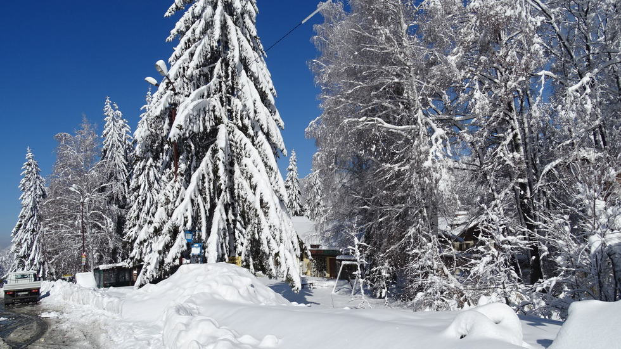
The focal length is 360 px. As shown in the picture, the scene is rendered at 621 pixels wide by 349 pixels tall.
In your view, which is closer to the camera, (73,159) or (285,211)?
(285,211)

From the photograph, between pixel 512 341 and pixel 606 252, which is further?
pixel 606 252

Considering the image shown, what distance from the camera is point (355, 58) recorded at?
15.0 m

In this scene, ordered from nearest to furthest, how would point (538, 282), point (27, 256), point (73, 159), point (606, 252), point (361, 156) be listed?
point (606, 252), point (538, 282), point (361, 156), point (73, 159), point (27, 256)

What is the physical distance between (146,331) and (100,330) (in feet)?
7.79

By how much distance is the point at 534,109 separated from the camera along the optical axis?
10328 mm

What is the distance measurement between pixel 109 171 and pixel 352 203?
26061mm

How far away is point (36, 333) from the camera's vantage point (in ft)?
31.0

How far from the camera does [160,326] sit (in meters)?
7.63

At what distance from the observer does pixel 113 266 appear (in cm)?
2444

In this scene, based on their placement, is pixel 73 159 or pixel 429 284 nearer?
pixel 429 284

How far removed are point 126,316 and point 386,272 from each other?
8.46m

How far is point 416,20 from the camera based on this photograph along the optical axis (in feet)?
47.1

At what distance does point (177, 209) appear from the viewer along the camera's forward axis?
11.5 metres

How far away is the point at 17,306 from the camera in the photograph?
17141 millimetres

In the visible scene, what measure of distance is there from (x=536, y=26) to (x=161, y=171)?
14.4 m

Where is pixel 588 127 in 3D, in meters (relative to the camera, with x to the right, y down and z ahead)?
(6.49, -1.09, 8.38)

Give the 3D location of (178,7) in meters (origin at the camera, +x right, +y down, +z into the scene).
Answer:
(-4.86, -6.12, 13.22)

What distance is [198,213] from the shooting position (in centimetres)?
1225

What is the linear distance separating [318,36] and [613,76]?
1134cm

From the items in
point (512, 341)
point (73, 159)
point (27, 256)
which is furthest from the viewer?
point (27, 256)

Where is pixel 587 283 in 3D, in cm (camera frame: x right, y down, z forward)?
(460, 181, 596)

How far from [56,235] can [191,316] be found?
100 ft
